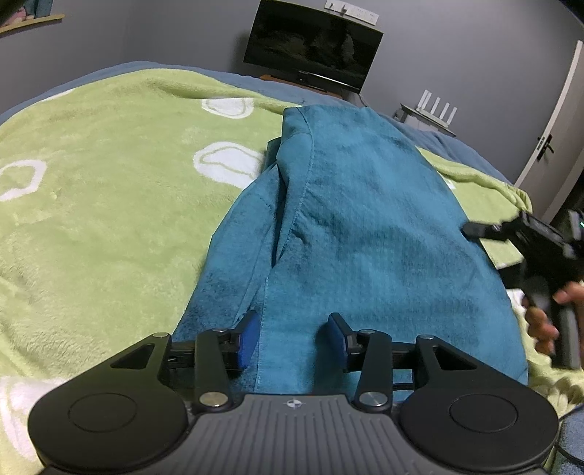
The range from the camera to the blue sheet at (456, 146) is 88 centimetres.
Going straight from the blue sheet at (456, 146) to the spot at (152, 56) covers 238 centimetres.
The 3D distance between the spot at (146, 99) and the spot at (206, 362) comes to 59 centimetres.
